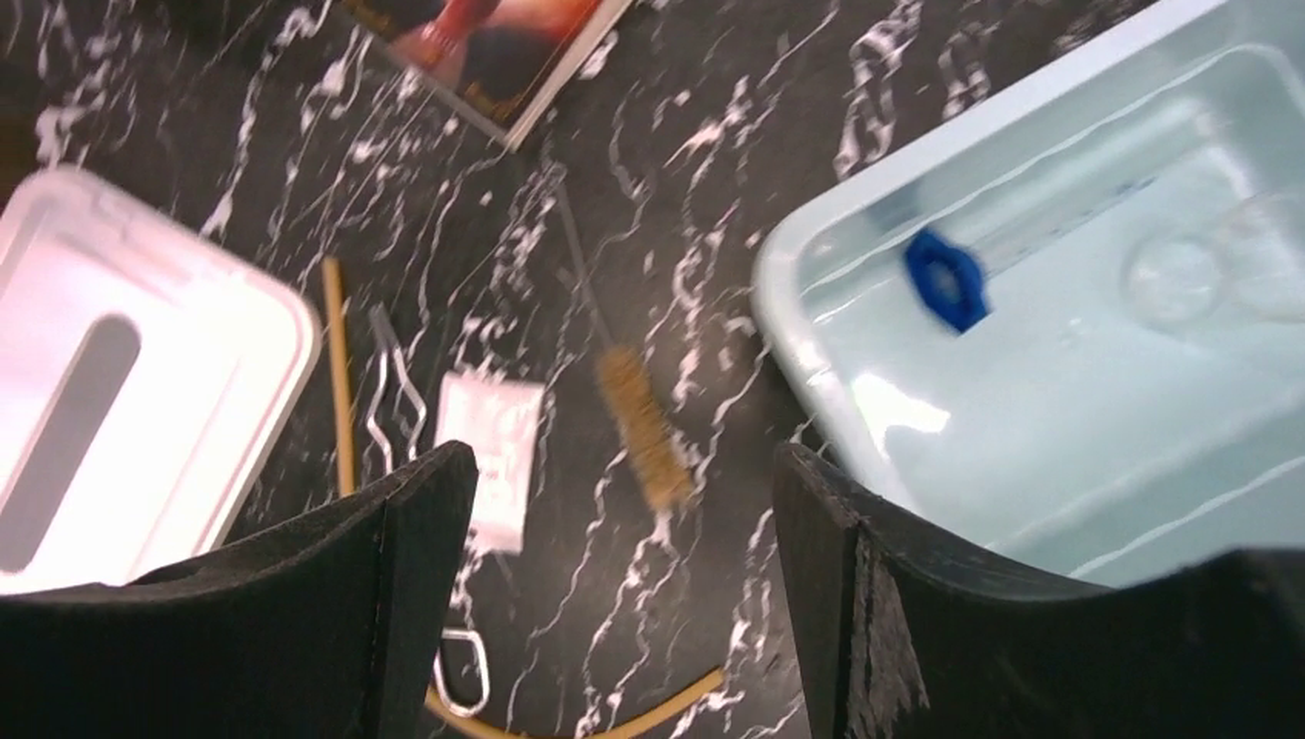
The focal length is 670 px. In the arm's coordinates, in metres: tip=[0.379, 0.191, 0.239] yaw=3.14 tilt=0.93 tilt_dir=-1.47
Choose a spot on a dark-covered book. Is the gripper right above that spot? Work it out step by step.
Dark-covered book: at (500, 50)
Going straight down, the gripper lands at: (687, 428)
Offset right in the image ≈ -0.101 m
Offset up in the image ≈ 0.212 m
Image right, in the arm's axes = (cos(yaw), sin(yaw)) = (cos(3.14), sin(3.14)) = (-1.000, 0.002)
Image up, in the arm's axes = (-sin(yaw), cos(yaw)) = (-0.002, -1.000)
Move = offset right × image right + offset up × image up = -0.101 × (-1.000, 0.002) + 0.212 × (-0.002, -1.000) = (0.101, -0.212) m
New position = tip + move = (0.379, 0.191) + (0.101, -0.212) = (0.480, -0.021) m
Distance to move = √(0.101² + (-0.212)²) = 0.235 m
Lined up (within 0.02 m)? 0.235 ≥ 0.02, so no
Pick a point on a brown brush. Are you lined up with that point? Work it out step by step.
Brown brush: at (622, 373)
Going straight down, the gripper lands at: (687, 428)
Offset right in the image ≈ -0.033 m
Offset up in the image ≈ 0.030 m
Image right, in the arm's axes = (cos(yaw), sin(yaw)) = (cos(3.14), sin(3.14)) = (-1.000, 0.002)
Image up, in the arm's axes = (-sin(yaw), cos(yaw)) = (-0.002, -1.000)
Move = offset right × image right + offset up × image up = -0.033 × (-1.000, 0.002) + 0.030 × (-0.002, -1.000) = (0.033, -0.030) m
New position = tip + move = (0.379, 0.191) + (0.033, -0.030) = (0.412, 0.161) m
Distance to move = √(0.033² + (-0.030)²) = 0.045 m
Lined up (within 0.02 m)? 0.045 ≥ 0.02, so no
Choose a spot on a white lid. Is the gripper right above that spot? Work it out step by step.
White lid: at (160, 339)
Going straight down, the gripper lands at: (687, 428)
Offset right in the image ≈ -0.310 m
Offset up in the image ≈ 0.054 m
Image right, in the arm's axes = (cos(yaw), sin(yaw)) = (cos(3.14), sin(3.14)) = (-1.000, 0.002)
Image up, in the arm's axes = (-sin(yaw), cos(yaw)) = (-0.002, -1.000)
Move = offset right × image right + offset up × image up = -0.310 × (-1.000, 0.002) + 0.054 × (-0.002, -1.000) = (0.310, -0.055) m
New position = tip + move = (0.379, 0.191) + (0.310, -0.055) = (0.689, 0.136) m
Distance to move = √(0.310² + (-0.055)²) = 0.315 m
Lined up (within 0.02 m)? 0.315 ≥ 0.02, so no
